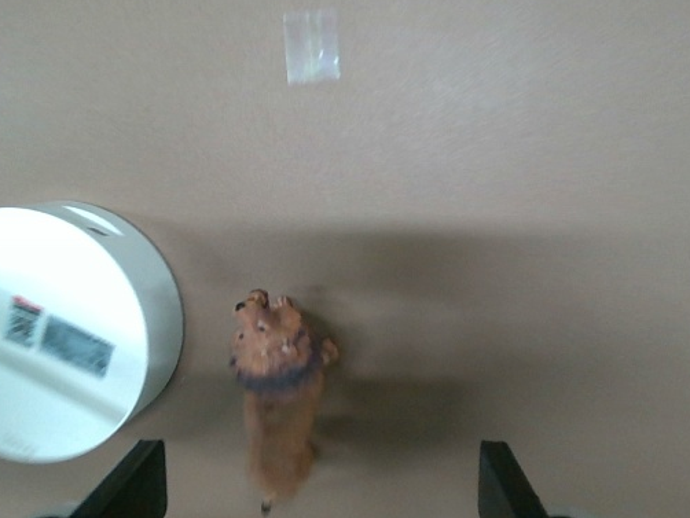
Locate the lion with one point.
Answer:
[281,389]

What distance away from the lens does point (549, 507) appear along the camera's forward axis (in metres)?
0.260

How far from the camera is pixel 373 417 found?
26.4 cm

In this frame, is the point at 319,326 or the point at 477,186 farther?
the point at 319,326

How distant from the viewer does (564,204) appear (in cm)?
23.4

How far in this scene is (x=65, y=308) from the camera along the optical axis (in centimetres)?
24.0

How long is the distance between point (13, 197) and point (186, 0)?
13.1 centimetres

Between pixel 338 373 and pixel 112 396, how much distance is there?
0.106 metres

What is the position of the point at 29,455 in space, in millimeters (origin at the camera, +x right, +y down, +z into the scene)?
(-145, 91, 248)

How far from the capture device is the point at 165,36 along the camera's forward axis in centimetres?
24.5

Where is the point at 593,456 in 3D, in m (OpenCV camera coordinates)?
(0.119, 0.095, 0.253)

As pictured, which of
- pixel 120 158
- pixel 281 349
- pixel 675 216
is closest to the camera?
pixel 281 349

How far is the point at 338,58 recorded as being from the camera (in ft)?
0.775

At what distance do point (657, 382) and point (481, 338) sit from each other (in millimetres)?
83

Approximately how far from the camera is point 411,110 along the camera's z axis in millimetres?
236

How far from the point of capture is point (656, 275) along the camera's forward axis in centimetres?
23.4

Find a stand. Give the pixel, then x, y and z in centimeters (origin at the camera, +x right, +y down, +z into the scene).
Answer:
[39,329], at (-14.2, 3.2, 24.9)

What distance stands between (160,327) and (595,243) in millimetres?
201

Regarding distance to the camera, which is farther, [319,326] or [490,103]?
[319,326]
